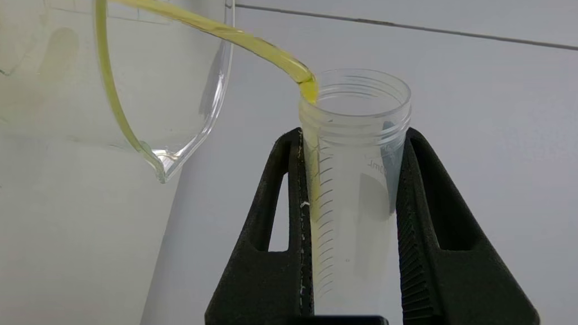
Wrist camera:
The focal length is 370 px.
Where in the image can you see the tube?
(353, 171)

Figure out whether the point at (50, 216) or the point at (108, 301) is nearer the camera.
It looks like the point at (50, 216) is nearer.

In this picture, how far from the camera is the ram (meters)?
I can't spot any ram.

